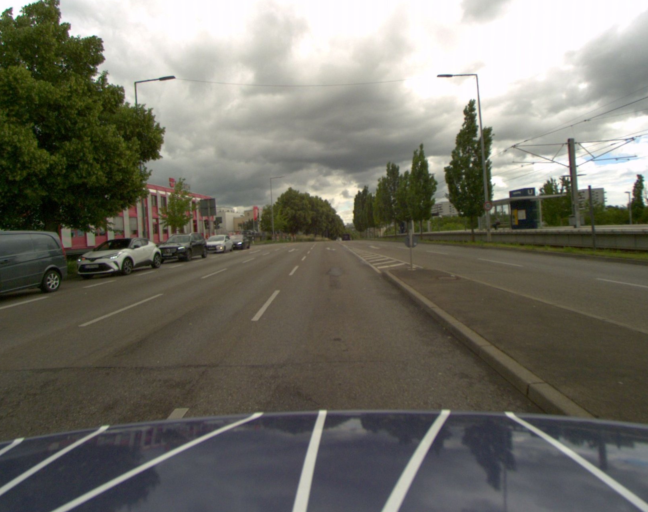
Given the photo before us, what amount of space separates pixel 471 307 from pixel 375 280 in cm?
457

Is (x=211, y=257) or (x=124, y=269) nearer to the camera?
(x=124, y=269)

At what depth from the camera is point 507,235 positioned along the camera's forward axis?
31.4 meters

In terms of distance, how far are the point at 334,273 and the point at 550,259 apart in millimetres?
9185

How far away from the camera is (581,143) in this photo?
25297mm

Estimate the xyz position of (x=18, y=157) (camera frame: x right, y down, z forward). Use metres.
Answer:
(-10.13, -3.29, 11.88)

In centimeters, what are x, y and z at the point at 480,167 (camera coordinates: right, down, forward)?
(1091, -616, 2487)

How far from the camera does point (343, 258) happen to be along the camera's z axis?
1962cm

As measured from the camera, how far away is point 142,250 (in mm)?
15820

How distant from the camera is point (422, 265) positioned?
14.6m

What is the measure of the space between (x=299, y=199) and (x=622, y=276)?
222ft

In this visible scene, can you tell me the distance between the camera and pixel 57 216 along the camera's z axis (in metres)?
16.8

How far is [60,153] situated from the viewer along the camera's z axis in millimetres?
13730

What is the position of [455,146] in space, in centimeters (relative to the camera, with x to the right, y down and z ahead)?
(1036, -860, 2789)

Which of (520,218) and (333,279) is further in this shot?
(520,218)

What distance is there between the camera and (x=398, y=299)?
8288 mm

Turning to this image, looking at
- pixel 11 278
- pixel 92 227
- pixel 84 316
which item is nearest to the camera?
pixel 84 316

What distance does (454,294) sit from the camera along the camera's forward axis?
25.9ft

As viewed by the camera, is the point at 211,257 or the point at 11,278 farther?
the point at 211,257

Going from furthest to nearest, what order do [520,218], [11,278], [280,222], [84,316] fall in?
[280,222] → [520,218] → [11,278] → [84,316]

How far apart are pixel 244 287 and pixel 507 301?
689cm

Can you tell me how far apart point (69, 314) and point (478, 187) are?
24318 millimetres

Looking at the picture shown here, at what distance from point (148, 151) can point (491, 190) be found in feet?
71.8
